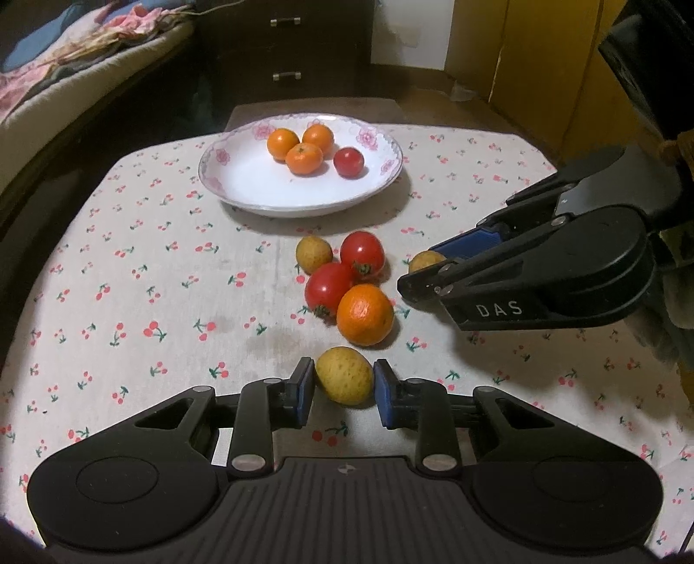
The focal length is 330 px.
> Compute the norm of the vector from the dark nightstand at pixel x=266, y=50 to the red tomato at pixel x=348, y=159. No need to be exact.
34 in
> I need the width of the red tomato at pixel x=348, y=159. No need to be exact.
1 in
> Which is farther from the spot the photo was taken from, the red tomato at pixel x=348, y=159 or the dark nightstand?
The dark nightstand
